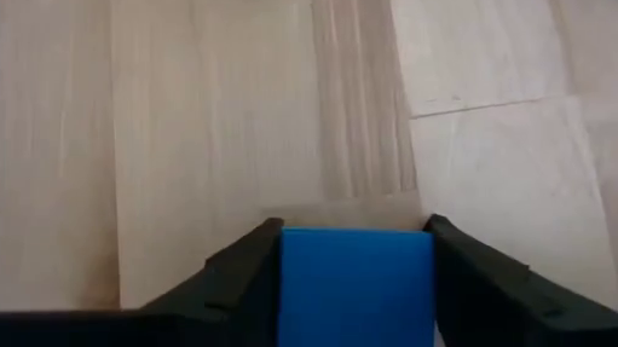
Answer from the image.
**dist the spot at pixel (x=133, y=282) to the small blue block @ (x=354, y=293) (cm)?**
5.6 centimetres

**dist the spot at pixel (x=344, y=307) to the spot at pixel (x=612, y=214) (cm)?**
6.2 centimetres

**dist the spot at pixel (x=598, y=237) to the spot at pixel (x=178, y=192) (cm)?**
9.7 centimetres

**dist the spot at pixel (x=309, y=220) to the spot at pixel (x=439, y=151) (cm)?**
3.4 centimetres

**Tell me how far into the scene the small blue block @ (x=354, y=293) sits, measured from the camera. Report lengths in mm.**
85 millimetres

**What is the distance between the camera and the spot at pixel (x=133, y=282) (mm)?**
100 millimetres

